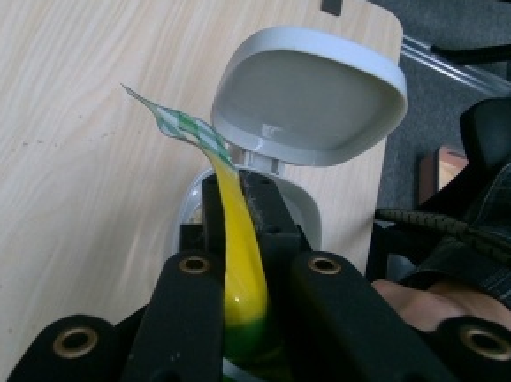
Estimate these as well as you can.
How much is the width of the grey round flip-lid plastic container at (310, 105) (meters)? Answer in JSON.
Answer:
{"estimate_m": 0.074}
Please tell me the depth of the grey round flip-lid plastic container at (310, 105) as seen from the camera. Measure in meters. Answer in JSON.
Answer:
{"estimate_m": 0.172}
